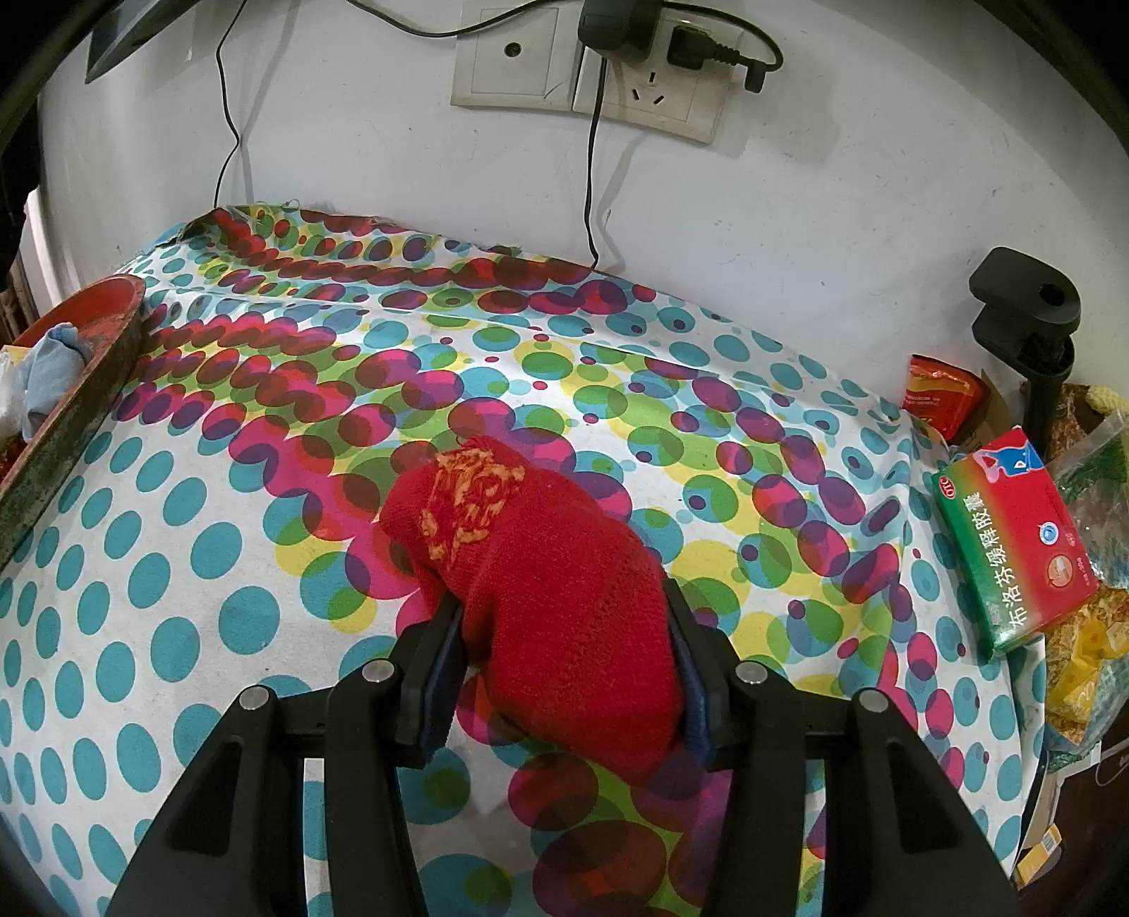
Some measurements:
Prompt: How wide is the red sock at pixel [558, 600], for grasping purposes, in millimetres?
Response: Best guess: 50 millimetres.

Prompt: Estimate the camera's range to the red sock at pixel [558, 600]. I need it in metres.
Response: I'd say 0.087 metres.

